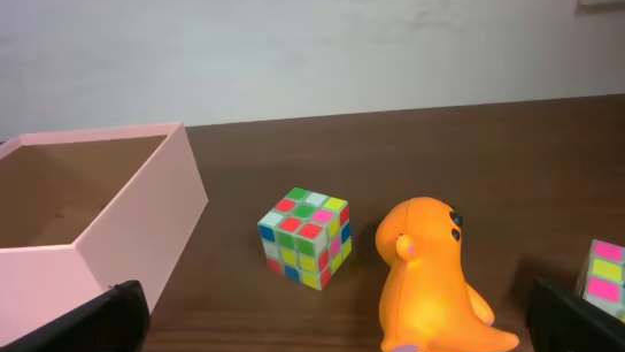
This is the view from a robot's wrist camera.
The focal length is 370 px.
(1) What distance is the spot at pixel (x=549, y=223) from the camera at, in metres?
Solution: 0.346
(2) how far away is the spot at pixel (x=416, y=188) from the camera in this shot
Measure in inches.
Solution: 16.6
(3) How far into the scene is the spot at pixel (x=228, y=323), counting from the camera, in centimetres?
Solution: 30.0
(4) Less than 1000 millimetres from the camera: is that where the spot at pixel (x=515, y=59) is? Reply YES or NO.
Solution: YES.
